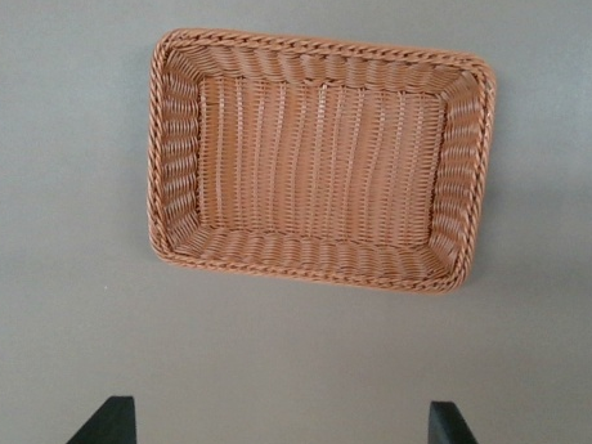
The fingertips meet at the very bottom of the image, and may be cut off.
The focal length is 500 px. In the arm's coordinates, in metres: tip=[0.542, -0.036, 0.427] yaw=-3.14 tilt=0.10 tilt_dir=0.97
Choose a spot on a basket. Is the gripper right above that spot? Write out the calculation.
Basket: at (319, 160)
Where the gripper would land: (326, 231)
Gap right in the image ≈ -0.005 m
Gap up in the image ≈ 0.081 m
Image right, in the arm's axes = (cos(yaw), sin(yaw)) = (cos(-3.14), sin(-3.14)) = (-1.000, -0.002)
Image up, in the arm's axes = (-sin(yaw), cos(yaw)) = (0.002, -1.000)
Move = gap right * image right + gap up * image up = -0.005 * (-1.000, -0.002) + 0.081 * (0.002, -1.000) = (0.005, -0.081) m
New position = tip + move = (0.542, -0.036) + (0.005, -0.081) = (0.547, -0.117) m
Distance to move = sqrt(0.005^2 + (-0.081)^2) = 0.081 m
Lined up (within 0.02 m)? 0.081 >= 0.02, so no
